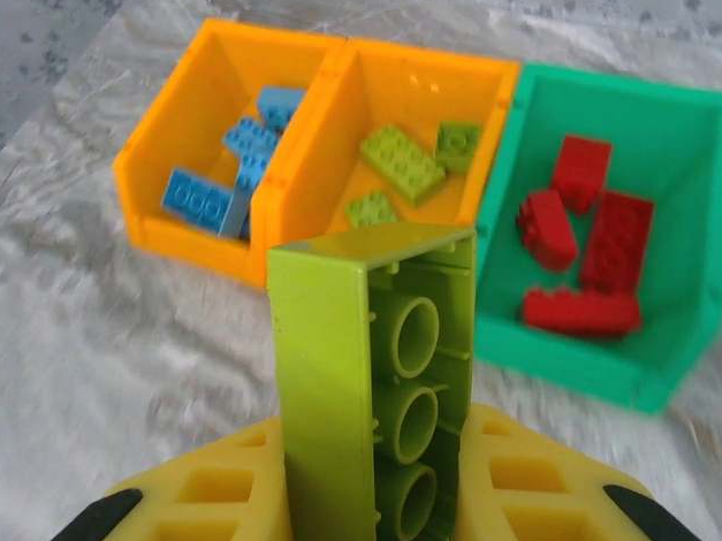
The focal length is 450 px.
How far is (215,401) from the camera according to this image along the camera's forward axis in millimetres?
312

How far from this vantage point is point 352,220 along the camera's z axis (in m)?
0.334

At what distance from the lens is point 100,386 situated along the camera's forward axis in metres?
0.331

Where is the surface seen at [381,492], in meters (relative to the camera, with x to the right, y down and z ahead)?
(0.003, 0.034, 0.070)

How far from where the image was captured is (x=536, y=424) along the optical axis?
0.896 feet

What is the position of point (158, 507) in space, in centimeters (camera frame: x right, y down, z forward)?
(-2.7, 3.1, 5.9)

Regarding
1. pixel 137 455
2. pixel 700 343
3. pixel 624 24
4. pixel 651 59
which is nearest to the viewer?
pixel 700 343

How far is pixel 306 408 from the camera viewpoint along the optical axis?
65 millimetres

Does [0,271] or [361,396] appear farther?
[0,271]

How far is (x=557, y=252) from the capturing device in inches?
10.92

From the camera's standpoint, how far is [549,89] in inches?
10.93

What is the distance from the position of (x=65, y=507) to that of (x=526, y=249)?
1.179ft

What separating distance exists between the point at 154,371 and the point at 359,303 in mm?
317

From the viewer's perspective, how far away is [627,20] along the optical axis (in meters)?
0.384

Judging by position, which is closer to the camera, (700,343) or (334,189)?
(700,343)

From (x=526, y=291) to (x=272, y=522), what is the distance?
0.797ft

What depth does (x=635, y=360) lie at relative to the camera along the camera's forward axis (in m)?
0.252

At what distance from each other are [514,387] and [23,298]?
15.41 inches

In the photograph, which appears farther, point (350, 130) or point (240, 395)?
point (350, 130)

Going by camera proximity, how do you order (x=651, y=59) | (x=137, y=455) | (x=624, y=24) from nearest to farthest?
(x=137, y=455) < (x=651, y=59) < (x=624, y=24)

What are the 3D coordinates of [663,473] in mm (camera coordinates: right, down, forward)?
(172, 116, 252)

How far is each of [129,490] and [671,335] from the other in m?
0.253

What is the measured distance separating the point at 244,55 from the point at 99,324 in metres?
0.241
